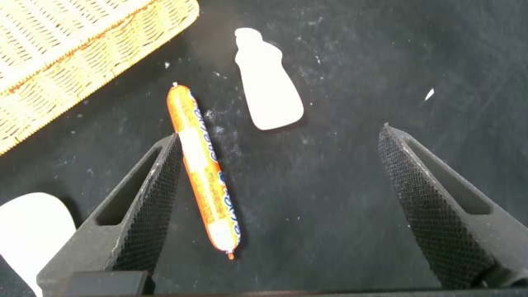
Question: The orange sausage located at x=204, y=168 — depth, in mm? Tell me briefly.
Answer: Somewhere near 242 millimeters.

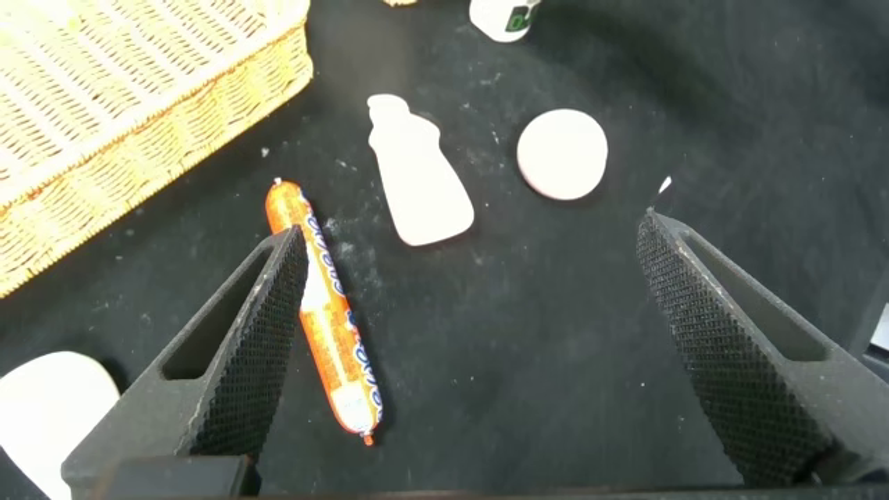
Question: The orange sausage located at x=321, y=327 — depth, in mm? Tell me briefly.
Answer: Somewhere near 263 millimeters.

